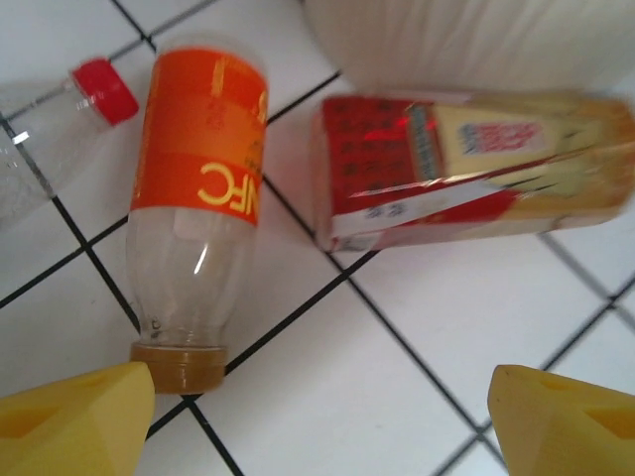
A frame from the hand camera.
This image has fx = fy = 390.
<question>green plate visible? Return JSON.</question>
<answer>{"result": false}</answer>
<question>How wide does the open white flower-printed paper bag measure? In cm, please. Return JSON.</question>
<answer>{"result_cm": null}</answer>
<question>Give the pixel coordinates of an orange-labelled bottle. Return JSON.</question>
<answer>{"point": [198, 178]}</answer>
